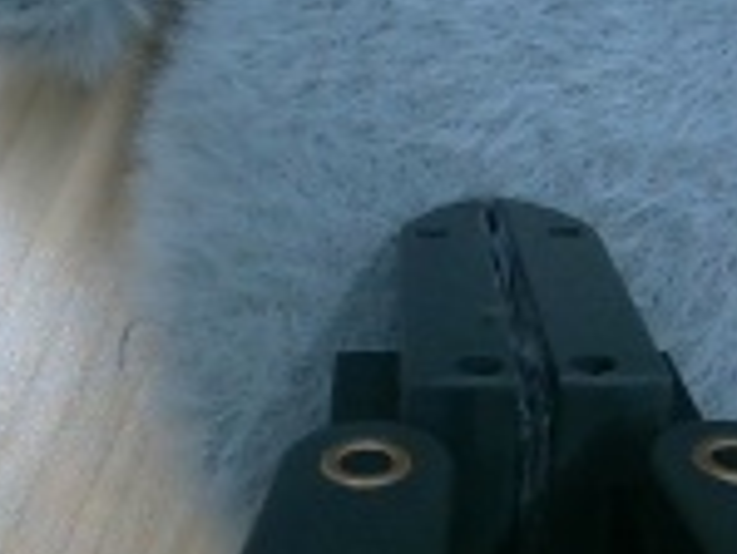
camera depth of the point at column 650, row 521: 7.2 cm
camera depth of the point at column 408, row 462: 7.4 cm
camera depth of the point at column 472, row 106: 11.3 cm
